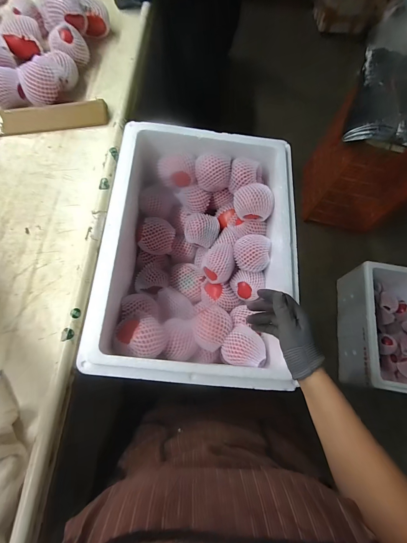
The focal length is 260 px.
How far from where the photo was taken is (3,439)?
365 mm

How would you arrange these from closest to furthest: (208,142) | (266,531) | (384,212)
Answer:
(266,531) → (208,142) → (384,212)

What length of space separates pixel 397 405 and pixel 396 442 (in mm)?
158

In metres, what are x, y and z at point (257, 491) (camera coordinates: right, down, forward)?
(0.049, 0.200, 0.243)

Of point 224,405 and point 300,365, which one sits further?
point 224,405

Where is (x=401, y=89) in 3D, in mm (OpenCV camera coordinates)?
(787, -725, 1046)

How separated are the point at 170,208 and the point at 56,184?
0.250 m

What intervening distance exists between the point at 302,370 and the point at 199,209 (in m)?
0.424

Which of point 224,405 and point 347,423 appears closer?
point 347,423

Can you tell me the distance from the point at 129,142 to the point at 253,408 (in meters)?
0.645

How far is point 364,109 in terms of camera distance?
964 millimetres

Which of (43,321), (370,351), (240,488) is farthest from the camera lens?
(370,351)

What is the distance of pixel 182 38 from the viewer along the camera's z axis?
111.7 cm

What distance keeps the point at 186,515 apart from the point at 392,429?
136.4cm

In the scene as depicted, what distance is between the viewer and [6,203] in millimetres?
528

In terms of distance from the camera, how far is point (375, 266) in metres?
1.189

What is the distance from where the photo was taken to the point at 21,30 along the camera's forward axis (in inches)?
24.34

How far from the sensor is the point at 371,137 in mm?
934

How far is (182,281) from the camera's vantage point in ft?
2.079

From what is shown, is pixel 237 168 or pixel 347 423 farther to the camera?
pixel 237 168

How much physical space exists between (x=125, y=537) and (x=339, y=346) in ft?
4.145

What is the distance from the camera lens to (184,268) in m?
0.647

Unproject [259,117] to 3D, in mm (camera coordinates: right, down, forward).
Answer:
(399, -1112, 1897)
